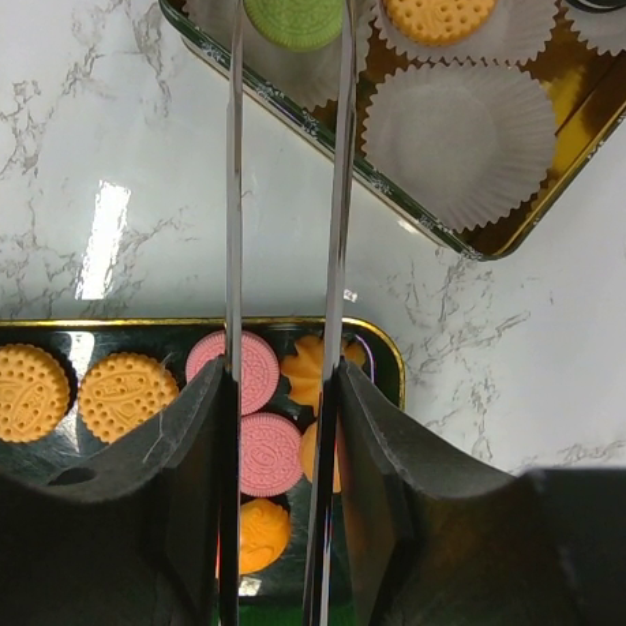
### From the camera's view, if the gripper moved a little rightward, would the space between it and the orange cookie @ x=441, y=2 get larger or smaller?
smaller

### Suppose the gold-lined tin @ x=495, y=244 gets nudged to the right in the picture; would it end up more centred?
no

